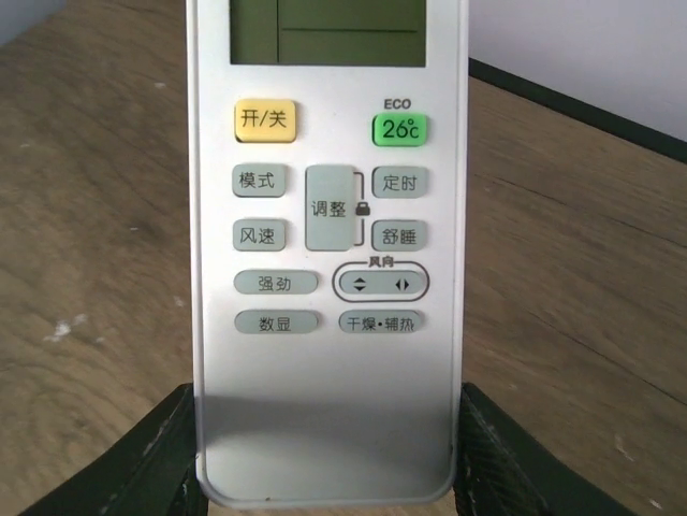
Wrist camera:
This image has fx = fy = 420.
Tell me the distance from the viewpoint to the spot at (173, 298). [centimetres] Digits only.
30.1
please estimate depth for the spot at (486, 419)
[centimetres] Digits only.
7.2
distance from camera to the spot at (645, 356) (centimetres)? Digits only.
25.2
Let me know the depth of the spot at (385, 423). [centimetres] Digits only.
8.3
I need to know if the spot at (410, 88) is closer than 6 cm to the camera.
nope
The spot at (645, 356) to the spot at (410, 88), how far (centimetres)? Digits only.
26.0
